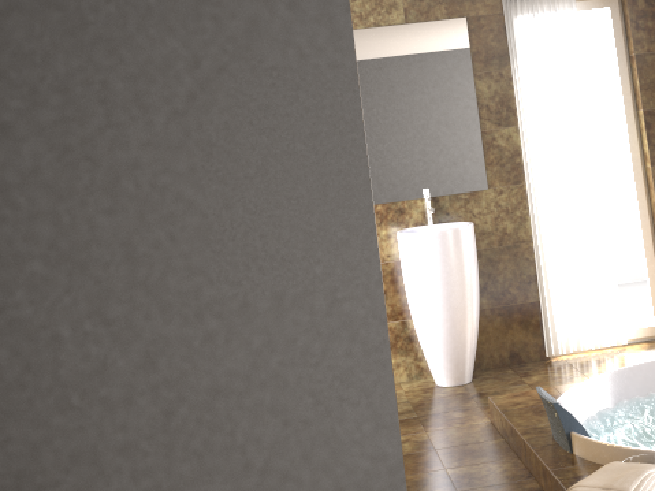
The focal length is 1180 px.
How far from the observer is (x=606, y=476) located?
4.41 meters

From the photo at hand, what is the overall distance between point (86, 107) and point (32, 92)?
0.16 meters

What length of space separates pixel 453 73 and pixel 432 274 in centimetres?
126

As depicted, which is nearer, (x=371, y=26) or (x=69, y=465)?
(x=69, y=465)

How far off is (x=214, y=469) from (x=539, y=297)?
4.23m

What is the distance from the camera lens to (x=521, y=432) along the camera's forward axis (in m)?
5.49

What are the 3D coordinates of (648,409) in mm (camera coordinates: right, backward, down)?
(1496, -5689, 747)

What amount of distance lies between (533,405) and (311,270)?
2735mm

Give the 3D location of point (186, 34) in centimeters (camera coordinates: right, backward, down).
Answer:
(-41, -341, -60)

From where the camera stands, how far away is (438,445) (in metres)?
5.96

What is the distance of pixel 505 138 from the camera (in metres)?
7.33

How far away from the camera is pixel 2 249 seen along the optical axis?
3444 millimetres

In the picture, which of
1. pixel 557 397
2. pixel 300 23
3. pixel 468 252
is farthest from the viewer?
pixel 468 252

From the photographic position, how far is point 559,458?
5030mm

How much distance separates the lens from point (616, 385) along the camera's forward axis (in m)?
5.96

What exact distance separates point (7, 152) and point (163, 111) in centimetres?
44

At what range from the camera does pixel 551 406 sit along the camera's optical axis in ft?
16.7

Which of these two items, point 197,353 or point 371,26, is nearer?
point 197,353

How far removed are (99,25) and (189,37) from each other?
0.26 metres

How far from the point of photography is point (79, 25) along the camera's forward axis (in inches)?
134

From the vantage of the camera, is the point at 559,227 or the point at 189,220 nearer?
the point at 189,220

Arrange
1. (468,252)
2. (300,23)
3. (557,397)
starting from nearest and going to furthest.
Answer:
1. (300,23)
2. (557,397)
3. (468,252)

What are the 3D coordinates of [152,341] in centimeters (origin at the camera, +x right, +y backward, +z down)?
(-49, -349, 25)
